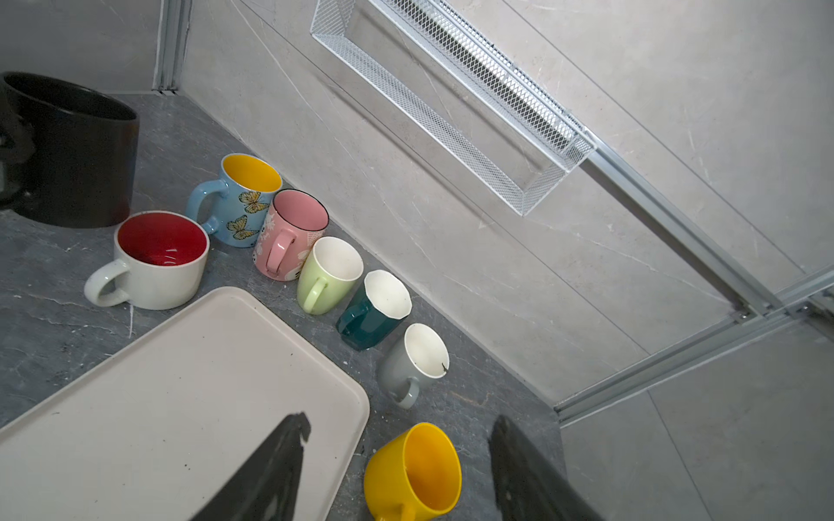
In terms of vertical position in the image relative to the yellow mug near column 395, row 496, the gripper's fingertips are further up.
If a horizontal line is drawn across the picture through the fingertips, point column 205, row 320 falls above it.
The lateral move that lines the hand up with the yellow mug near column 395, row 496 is 8 mm to the left.
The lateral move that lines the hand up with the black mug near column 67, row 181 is 272 mm to the left.
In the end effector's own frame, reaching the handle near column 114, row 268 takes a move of 295 mm to the left, 51 mm down and 198 mm forward.
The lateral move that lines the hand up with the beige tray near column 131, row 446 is 252 mm to the left.
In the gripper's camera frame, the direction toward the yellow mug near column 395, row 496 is down.
